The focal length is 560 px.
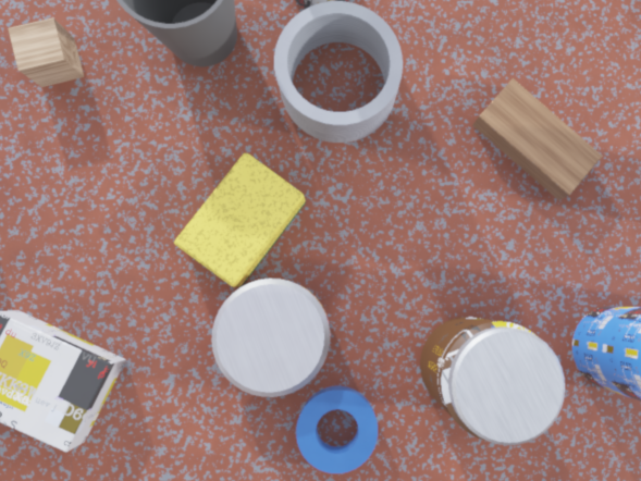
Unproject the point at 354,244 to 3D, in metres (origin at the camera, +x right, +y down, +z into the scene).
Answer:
(0.027, 0.003, 0.451)

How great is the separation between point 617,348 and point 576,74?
23.6 cm

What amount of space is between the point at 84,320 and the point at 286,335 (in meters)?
0.161

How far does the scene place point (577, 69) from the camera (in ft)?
1.510

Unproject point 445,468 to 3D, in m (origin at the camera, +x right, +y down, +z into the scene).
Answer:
(0.097, 0.178, 0.431)

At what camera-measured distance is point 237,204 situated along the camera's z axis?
42.8 cm

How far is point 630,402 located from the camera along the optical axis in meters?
0.431

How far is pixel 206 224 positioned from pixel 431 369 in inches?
7.64

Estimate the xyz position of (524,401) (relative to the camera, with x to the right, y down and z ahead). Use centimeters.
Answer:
(11.9, 9.4, 32.0)

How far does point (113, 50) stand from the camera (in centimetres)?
47.3

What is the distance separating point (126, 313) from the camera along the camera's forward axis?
1.481 feet

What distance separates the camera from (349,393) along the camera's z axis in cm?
42.1

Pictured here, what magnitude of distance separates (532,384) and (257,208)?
229 millimetres

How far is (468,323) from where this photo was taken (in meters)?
0.372

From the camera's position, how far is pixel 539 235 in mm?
447

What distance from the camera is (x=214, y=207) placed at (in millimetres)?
428

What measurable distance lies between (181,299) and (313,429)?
0.468 ft
